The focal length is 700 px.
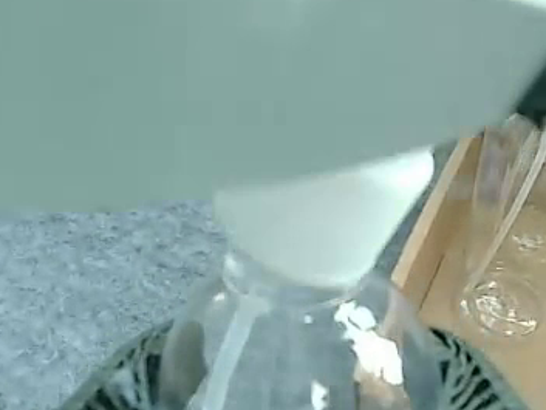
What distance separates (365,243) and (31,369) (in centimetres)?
20.9

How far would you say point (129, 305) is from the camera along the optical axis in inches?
11.45

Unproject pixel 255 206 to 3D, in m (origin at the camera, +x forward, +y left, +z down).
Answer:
(0.095, 0.002, 0.000)

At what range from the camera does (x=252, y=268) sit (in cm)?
10.2

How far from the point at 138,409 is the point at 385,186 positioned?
0.154 ft

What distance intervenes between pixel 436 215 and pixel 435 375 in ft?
0.572

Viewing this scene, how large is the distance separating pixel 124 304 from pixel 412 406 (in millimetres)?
206

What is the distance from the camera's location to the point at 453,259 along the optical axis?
303 mm

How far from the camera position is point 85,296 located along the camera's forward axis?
29.7 centimetres

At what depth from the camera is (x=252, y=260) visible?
10.2 centimetres

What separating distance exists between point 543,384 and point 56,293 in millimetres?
197

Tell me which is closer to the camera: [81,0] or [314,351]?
[81,0]

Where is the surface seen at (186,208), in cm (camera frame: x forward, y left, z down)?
(33.6, 4.1, 0.1)

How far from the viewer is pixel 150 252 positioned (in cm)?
31.4

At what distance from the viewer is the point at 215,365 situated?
104 millimetres

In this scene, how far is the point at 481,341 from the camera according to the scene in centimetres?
26.5

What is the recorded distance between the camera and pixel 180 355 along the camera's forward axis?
10.8 centimetres

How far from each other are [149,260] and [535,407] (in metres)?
0.169

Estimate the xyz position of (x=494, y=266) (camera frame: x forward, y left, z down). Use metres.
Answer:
(0.296, -0.096, 0.027)
